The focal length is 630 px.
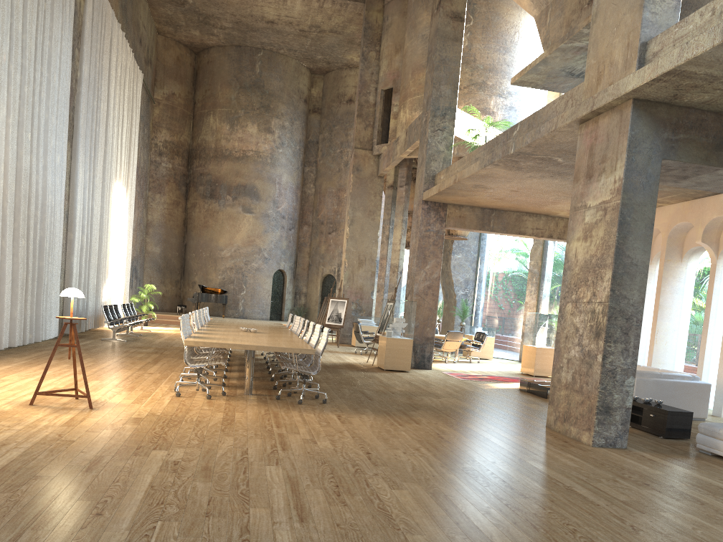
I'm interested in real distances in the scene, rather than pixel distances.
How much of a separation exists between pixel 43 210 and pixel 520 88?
1264 cm

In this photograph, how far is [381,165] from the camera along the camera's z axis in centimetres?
2111

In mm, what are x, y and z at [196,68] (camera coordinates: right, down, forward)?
(-7124, -8670, 28730)

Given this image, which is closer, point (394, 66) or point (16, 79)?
point (16, 79)

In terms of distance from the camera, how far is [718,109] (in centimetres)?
723

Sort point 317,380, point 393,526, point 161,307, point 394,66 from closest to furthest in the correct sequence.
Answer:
point 393,526 < point 317,380 < point 394,66 < point 161,307

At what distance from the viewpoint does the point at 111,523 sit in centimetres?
347

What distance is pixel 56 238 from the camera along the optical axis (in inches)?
535

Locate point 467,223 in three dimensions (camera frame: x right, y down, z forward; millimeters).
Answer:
(2445, -1081, 14831)

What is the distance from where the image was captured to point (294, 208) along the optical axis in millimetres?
28715

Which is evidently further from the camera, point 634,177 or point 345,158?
point 345,158

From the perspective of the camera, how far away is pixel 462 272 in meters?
21.5

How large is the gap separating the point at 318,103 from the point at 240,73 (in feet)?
13.1

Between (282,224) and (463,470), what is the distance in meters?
23.4

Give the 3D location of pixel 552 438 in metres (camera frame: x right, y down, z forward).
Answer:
(2.26, 1.97, 7.24)

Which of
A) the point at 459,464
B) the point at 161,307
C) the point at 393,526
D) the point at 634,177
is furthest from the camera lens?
the point at 161,307

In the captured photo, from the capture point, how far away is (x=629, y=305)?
23.1 feet

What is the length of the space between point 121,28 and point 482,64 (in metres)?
10.8

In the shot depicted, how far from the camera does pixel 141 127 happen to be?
24.4 m

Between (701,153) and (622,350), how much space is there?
92.7 inches

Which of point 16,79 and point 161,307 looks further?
point 161,307

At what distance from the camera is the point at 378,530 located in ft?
12.1

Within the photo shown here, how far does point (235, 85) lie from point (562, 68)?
17.8 metres
